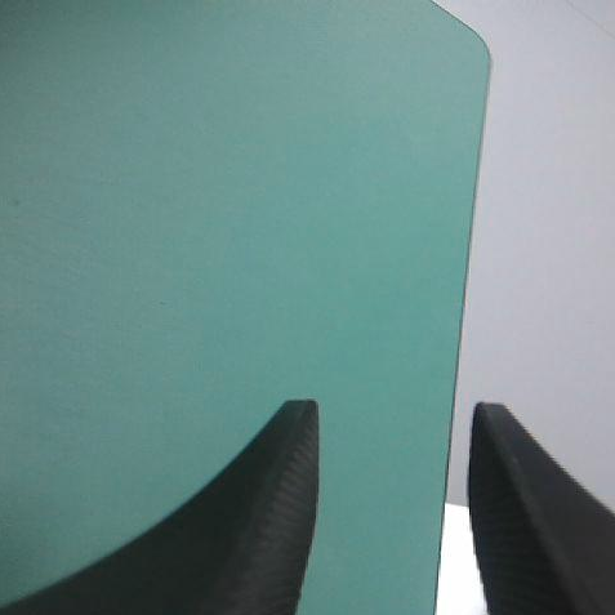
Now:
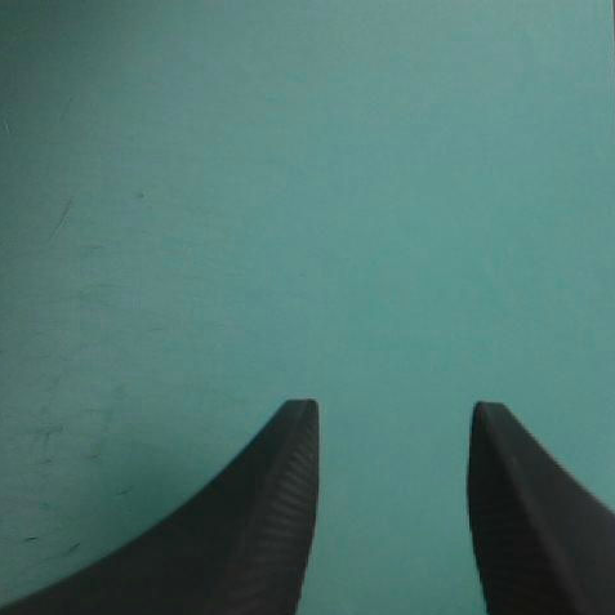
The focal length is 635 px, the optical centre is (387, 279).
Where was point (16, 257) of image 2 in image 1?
out of view
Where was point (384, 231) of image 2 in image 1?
[248, 277]
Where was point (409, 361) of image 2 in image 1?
[251, 399]
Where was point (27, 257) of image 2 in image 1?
out of view
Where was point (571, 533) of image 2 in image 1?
on the gripper
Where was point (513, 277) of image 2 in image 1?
[360, 338]
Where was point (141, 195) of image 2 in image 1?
[11, 202]
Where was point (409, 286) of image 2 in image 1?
[262, 330]
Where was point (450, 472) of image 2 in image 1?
hidden
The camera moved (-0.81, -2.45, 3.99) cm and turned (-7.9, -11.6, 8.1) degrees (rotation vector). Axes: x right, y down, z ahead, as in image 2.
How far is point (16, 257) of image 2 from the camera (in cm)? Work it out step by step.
Match in image 1: out of view, so can't triangulate
Estimated depth ≈ 32.7 cm
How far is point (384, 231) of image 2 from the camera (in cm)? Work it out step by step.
Match in image 1: (248, 277)
Lens distortion: small
With the camera's turn undone = (248, 277) rotated by (7.9, 11.6, -8.1) degrees = (373, 200)
Parallax in y = 200 - 231 = -31 px
Pixels from centre = 200 - 279 = -79 px
Depth = (focal length * move down - pixels from centre * move ahead) / parallax = (635 * (-2.45) - (-79) * 3.99) / (-31) = (-1555.75 - (-315.21)) / (-31) = -1240.54 / (-31) = 40.0 cm
